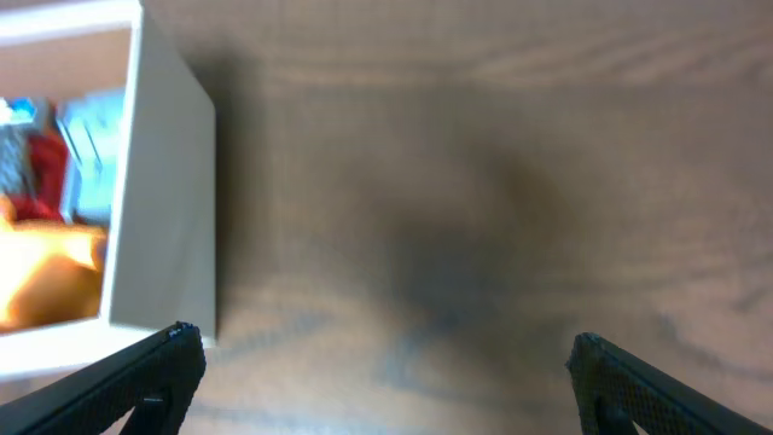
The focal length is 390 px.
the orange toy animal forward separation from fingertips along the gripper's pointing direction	10.1 centimeters
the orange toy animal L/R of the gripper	left
